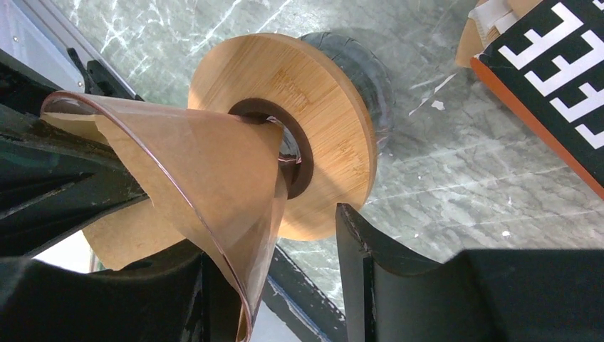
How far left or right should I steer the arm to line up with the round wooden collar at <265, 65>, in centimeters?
1.5 centimeters to the left
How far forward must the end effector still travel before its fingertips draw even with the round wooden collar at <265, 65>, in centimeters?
5.0 centimeters
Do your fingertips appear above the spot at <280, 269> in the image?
yes
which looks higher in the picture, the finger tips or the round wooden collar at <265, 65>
the round wooden collar at <265, 65>
